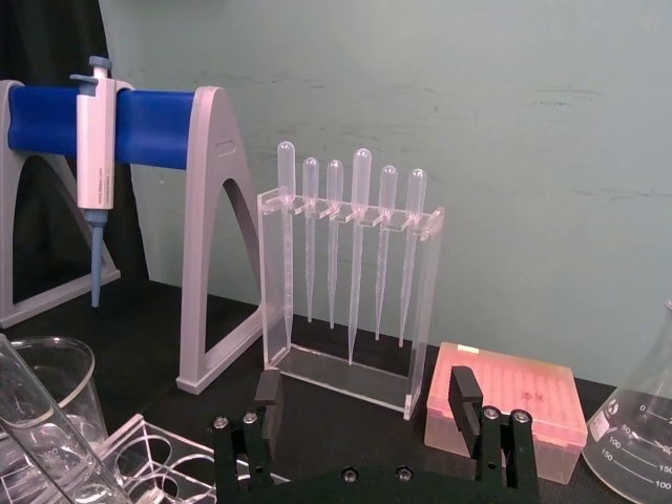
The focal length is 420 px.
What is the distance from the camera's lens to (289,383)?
16.07 inches

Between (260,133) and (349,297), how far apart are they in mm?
354

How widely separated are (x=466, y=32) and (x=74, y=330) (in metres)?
0.651

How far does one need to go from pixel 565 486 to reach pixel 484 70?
52.2cm

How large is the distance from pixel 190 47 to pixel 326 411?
707 mm

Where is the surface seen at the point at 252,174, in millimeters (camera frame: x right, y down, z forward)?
(-163, -155, 817)

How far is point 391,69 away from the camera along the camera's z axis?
2.102 feet

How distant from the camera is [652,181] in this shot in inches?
21.93

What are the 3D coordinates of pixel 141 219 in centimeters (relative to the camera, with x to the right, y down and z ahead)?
(-46.4, -7.9, 98.5)

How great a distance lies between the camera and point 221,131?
365 millimetres

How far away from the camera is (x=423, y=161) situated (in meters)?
0.667

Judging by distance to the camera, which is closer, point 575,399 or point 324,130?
point 575,399

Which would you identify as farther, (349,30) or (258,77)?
(258,77)

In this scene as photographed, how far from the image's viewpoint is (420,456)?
32.9 centimetres

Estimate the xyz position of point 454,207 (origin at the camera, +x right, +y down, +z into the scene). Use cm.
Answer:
(19.4, -7.4, 67.3)

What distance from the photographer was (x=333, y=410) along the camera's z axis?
376 millimetres

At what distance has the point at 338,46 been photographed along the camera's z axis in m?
0.663

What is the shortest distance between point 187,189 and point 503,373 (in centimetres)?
31.4

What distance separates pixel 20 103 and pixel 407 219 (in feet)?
1.435

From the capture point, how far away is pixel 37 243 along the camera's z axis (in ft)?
2.619

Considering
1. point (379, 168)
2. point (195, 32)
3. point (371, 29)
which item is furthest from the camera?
point (195, 32)

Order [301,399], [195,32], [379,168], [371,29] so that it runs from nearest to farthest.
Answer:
[301,399] → [371,29] → [379,168] → [195,32]

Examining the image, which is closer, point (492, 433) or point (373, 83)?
point (492, 433)
